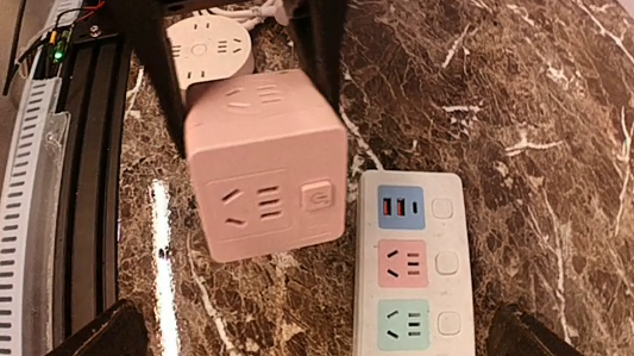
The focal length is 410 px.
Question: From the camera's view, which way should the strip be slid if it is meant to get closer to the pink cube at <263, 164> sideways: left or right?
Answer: left

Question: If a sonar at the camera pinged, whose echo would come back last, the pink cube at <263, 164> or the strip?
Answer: the strip

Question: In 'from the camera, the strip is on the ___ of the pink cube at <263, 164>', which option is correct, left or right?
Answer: right

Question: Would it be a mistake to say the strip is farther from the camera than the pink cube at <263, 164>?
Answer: no

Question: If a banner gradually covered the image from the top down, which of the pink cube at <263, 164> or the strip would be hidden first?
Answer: the pink cube

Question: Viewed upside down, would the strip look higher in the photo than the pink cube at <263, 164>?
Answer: yes

